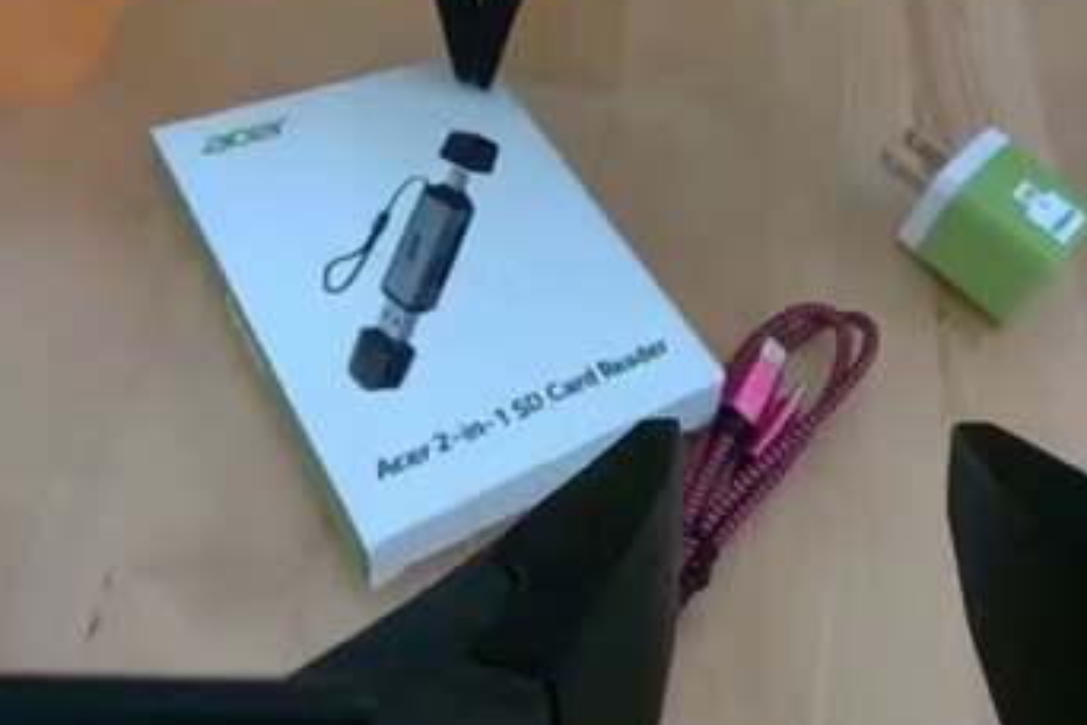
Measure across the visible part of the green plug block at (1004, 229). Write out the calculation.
Actual size ≈ 5.1 cm
Endpoints: (916, 154), (1054, 272)
Size in the image = √((1054 − 916)² + (272 − 154)²) = 182 px
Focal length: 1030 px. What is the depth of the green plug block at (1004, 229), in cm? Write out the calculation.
Distance = focal length × actual size / size in the image = 1030 × 5.1 / 182 = 28.9 cm
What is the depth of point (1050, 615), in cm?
7.9
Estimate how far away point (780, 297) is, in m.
0.27
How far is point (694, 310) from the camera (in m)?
0.26
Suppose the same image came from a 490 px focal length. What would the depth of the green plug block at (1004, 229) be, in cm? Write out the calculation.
Distance = focal length × actual size / size in the image = 490 × 5.1 / 182 = 13.7 cm
